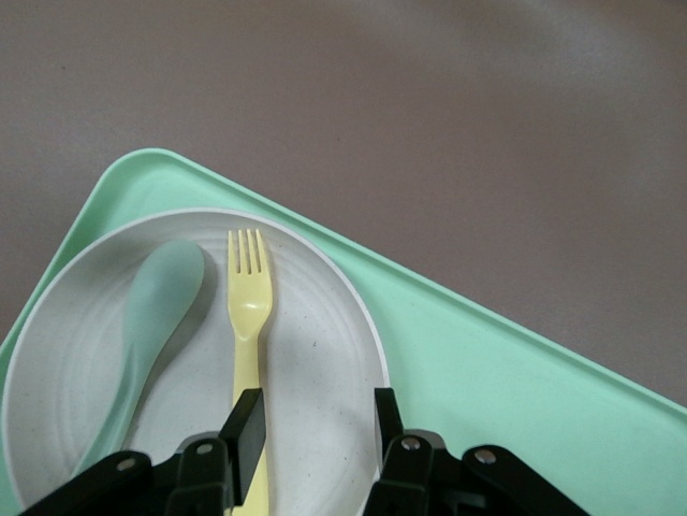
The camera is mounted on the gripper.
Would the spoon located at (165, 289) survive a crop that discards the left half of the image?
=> no
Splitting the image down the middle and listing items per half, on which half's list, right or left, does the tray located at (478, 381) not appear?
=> left
